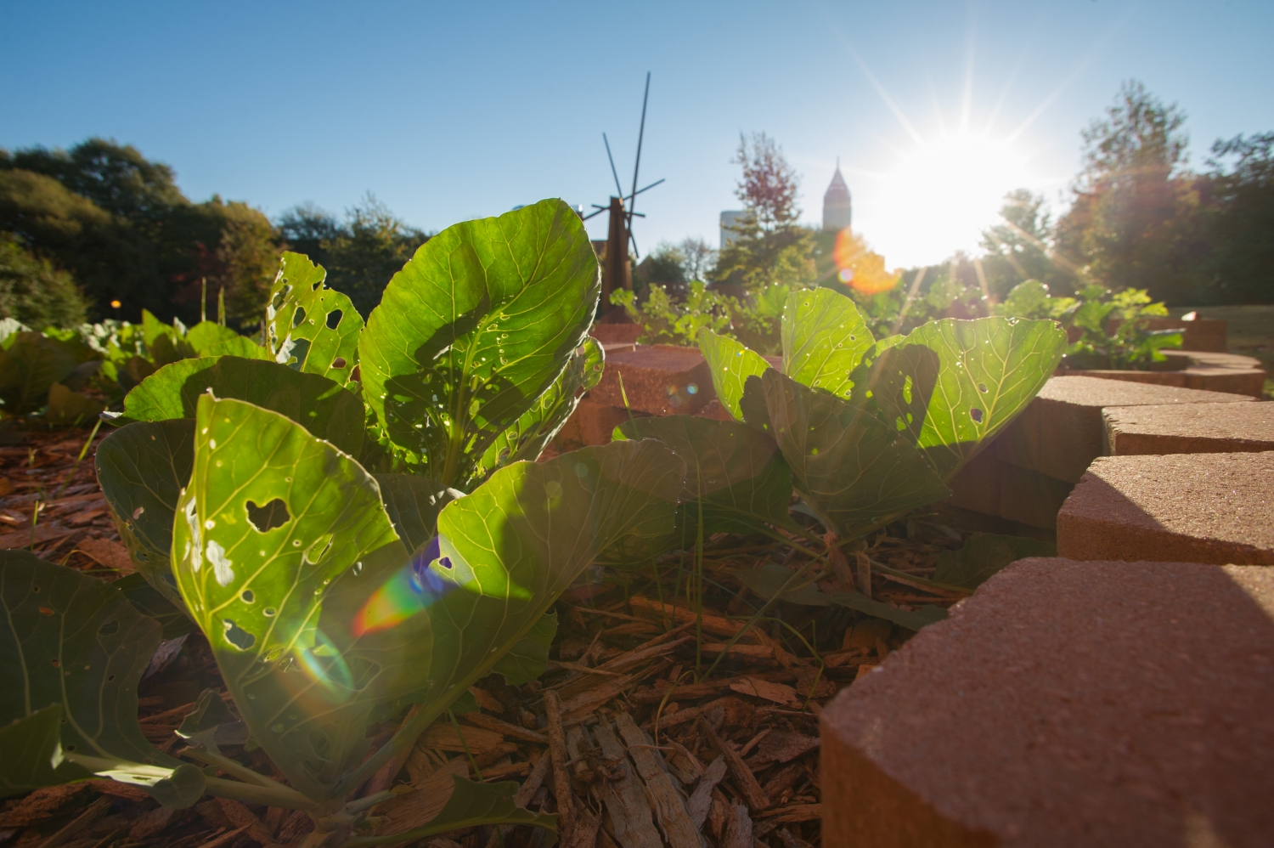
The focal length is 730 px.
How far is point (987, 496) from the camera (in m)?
0.83
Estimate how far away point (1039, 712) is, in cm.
31.9
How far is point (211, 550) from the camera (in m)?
0.37
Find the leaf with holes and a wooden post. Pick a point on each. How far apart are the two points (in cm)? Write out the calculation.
Leaf with holes: at (283, 585), depth ≈ 39.2 cm
Wooden post: at (616, 255), depth ≈ 405.9 cm
Offset across the image ≈ 101.9 cm
Depth offset = 405.9 - 39.2 = 366.7 cm
Total distance = √(offset across the image² + depth offset²) = √(101.9² + 366.7²) = 380.6 cm
